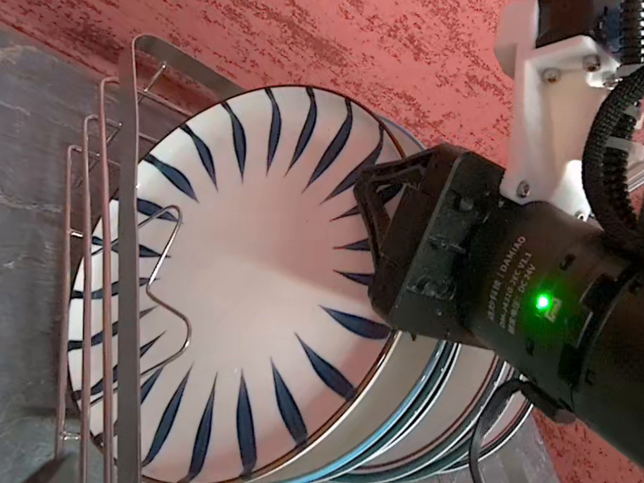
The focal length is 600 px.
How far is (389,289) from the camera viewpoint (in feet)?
0.72

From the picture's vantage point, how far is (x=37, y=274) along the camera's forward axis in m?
0.37

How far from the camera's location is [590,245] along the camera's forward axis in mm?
192

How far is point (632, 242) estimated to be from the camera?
0.18 meters

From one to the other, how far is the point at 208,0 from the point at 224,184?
195mm

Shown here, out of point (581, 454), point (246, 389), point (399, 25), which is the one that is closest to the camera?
point (246, 389)

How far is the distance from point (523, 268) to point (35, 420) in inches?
10.17

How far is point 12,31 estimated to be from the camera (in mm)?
445

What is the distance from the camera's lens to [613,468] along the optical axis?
0.79m

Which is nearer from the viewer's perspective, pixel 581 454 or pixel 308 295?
pixel 308 295

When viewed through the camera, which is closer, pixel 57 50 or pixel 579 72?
pixel 579 72

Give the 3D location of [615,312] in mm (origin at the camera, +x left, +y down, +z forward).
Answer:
(-87, 19, 174)

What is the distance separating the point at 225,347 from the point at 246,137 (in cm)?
12.0

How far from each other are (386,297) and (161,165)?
0.21 m

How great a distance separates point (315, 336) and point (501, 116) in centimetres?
47.4

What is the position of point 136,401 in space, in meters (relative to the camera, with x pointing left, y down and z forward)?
(0.067, 0.053, 0.242)

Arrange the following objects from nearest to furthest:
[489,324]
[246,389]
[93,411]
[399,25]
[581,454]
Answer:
[489,324]
[246,389]
[93,411]
[399,25]
[581,454]

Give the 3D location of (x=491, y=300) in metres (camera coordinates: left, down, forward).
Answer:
(-0.060, 0.018, 0.211)

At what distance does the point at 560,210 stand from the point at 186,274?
0.688 feet

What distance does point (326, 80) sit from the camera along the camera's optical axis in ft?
1.90

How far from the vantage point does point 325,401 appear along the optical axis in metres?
0.28

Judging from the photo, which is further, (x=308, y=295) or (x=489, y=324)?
(x=308, y=295)

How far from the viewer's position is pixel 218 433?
300 millimetres
